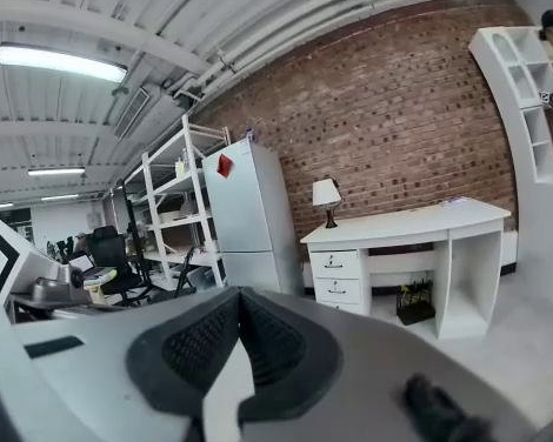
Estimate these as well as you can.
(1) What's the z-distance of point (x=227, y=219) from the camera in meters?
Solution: approximately 1.42 m
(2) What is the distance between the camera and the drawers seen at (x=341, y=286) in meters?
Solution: approximately 1.16 m
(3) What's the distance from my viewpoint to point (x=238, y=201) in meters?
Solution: approximately 1.34 m
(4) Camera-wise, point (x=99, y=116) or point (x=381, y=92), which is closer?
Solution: point (x=381, y=92)
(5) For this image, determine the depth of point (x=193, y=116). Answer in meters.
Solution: approximately 2.19 m
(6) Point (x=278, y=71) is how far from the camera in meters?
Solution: approximately 1.55 m
